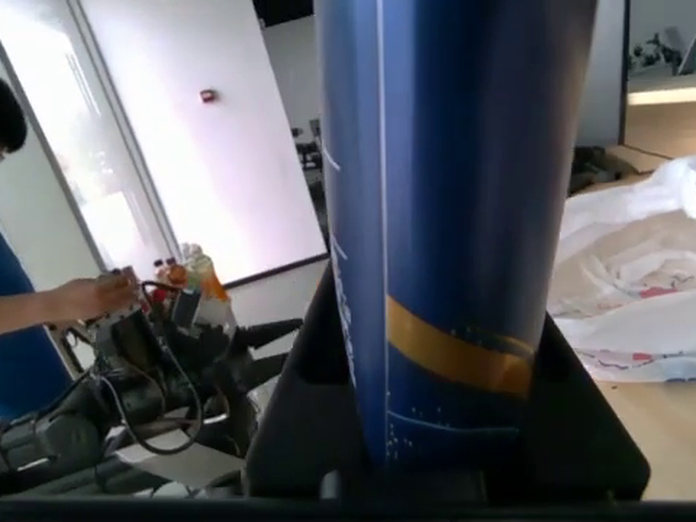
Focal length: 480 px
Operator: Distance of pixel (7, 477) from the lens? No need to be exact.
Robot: about 49 centimeters
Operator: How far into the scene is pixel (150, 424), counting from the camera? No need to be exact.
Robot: about 48 centimeters
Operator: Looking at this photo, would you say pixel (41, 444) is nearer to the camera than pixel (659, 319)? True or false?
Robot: false
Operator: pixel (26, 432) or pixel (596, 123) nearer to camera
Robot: pixel (26, 432)
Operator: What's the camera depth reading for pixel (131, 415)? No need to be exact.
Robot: about 48 centimeters
